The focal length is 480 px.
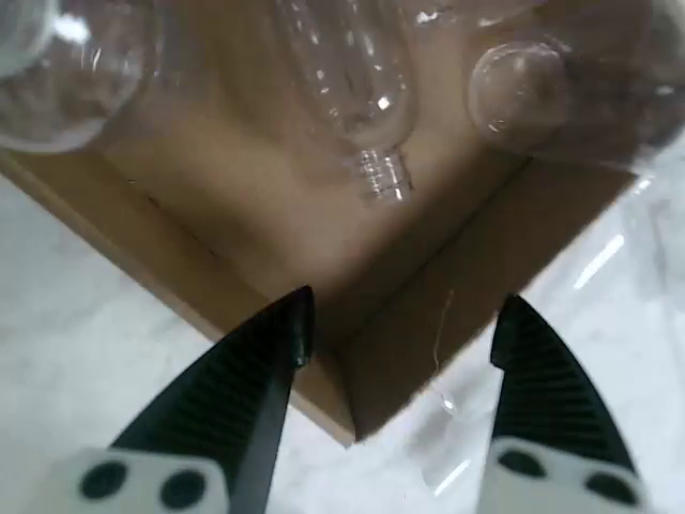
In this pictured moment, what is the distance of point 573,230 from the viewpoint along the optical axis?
140 mm

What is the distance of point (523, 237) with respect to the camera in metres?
0.155

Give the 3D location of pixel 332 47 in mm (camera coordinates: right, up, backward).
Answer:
(-8, 73, -169)

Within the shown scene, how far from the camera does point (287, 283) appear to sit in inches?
7.31

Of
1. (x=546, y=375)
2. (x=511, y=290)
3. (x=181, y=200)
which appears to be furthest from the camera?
(x=181, y=200)

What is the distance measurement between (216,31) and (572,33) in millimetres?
123

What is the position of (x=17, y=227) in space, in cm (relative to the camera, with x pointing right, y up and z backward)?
(-11.8, 1.1, -17.0)

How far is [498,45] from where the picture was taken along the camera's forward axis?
174mm

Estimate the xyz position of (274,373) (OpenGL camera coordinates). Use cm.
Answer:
(-1.7, -2.5, -10.5)

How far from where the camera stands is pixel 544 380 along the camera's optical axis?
0.316 feet

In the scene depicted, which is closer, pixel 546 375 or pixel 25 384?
pixel 546 375

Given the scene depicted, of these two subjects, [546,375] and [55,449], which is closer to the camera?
[546,375]

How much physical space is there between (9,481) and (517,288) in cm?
21.0

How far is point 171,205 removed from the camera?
0.173m

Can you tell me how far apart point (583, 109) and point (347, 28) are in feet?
0.298

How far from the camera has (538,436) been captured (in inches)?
3.34

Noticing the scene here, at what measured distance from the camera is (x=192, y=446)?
3.24 inches

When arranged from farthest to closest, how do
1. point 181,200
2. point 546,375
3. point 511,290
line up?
point 181,200
point 511,290
point 546,375

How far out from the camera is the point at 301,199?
0.588 ft

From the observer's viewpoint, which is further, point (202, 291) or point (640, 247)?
point (640, 247)

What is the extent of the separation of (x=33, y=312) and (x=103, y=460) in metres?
0.131

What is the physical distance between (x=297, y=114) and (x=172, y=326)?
94 mm

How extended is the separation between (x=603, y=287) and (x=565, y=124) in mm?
73
